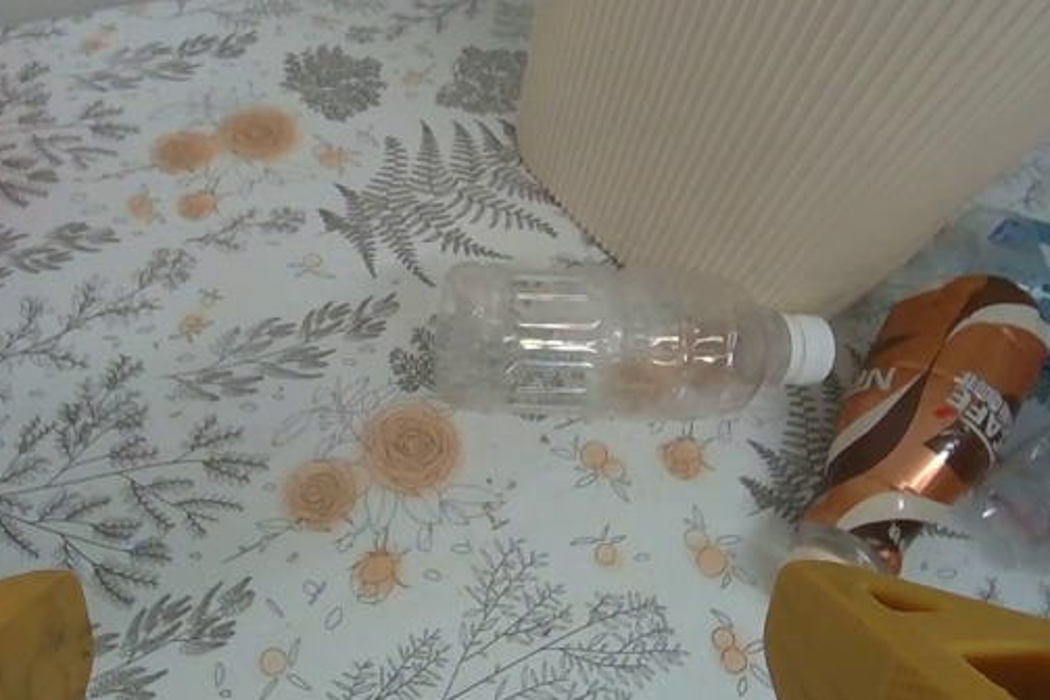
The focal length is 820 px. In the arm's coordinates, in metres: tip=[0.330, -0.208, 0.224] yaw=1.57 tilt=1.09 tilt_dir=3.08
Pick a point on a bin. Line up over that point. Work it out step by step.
Bin: pixel (754, 51)
Where the gripper would land: below the image
Gap right in the image ≈ 0.125 m
Gap up in the image ≈ 0.211 m
Image right, in the arm's axes = (cos(yaw), sin(yaw)) = (cos(1.57), sin(1.57)) = (0.001, 1.000)
Image up, in the arm's axes = (-sin(yaw), cos(yaw)) = (-1.000, 0.001)
Move = gap right · image right + gap up · image up = 0.125 · (0.001, 1.000) + 0.211 · (-1.000, 0.001) = (-0.211, 0.125) m
Goal = tip + move = (0.330, -0.208) + (-0.211, 0.125) = (0.119, -0.083) m
Distance to move = √((-0.211)² + 0.125²) = 0.245 m
Lined up already (within 0.02 m)? 0.245 ≥ 0.02, so no
